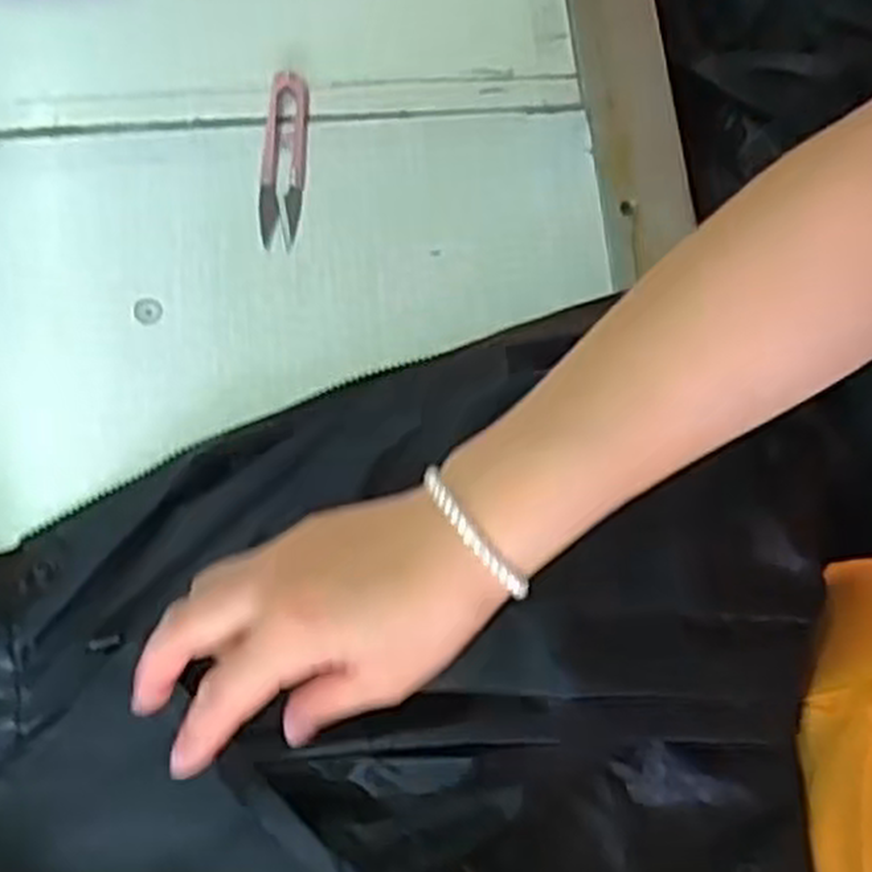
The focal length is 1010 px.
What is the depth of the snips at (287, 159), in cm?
53.8
